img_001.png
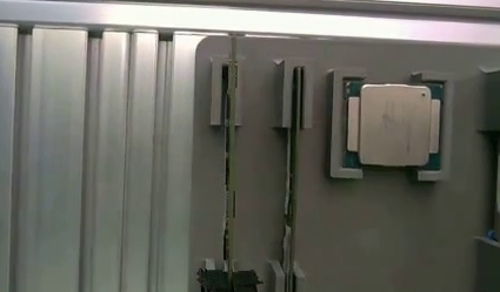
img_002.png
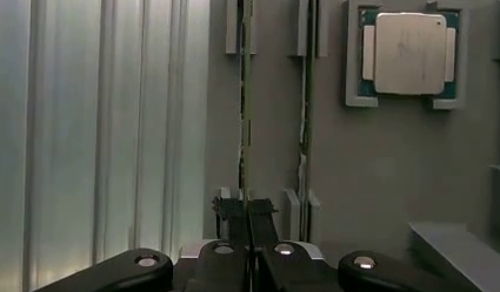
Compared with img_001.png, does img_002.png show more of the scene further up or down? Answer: down
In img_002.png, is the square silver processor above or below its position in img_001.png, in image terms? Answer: above
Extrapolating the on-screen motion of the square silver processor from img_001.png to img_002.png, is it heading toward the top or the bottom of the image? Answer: the top
